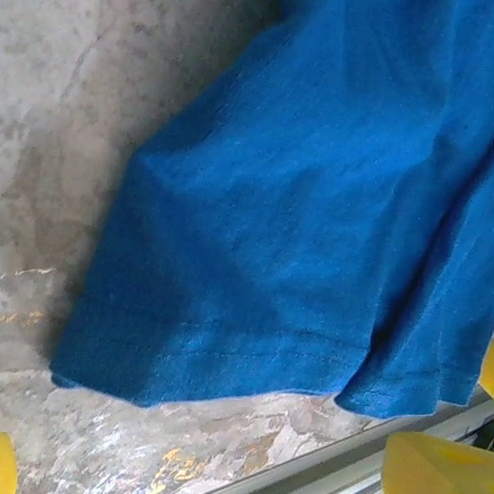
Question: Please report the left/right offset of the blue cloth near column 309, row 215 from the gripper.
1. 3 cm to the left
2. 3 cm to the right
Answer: 2.

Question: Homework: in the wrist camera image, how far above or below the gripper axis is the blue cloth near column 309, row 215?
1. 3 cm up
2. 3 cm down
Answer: 1.

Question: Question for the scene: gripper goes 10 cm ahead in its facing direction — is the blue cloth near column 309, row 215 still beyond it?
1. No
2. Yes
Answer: 1.

